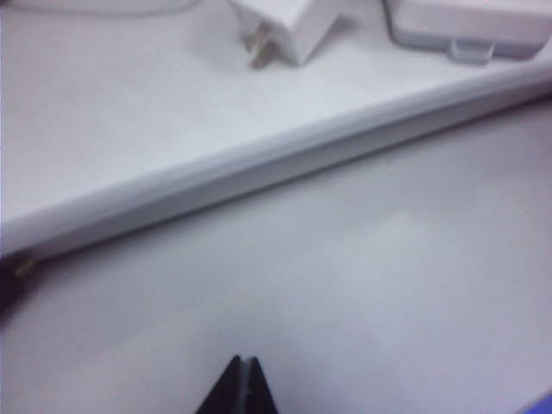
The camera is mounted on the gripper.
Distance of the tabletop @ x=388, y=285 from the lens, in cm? 18.3cm.
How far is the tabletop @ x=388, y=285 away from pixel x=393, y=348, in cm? 2.9cm.
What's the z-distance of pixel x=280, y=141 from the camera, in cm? 17.6cm.
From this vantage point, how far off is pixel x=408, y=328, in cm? 17.1cm.
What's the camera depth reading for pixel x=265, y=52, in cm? 20.6cm.
